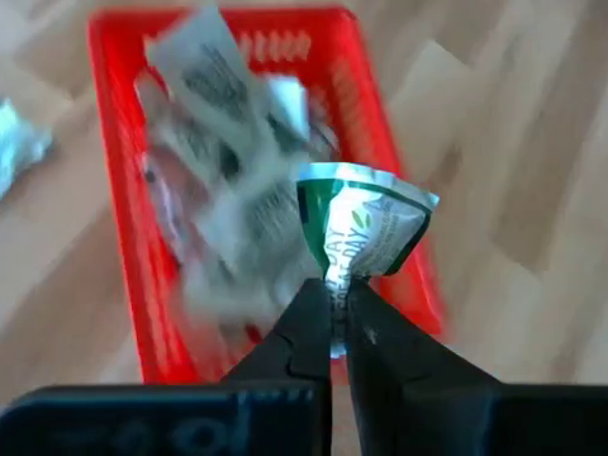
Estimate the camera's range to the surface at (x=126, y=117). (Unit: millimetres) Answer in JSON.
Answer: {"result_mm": 165}
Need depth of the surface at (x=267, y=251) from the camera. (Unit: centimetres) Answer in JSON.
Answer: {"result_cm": 16.8}
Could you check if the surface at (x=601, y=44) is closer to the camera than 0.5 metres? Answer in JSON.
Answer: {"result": true}
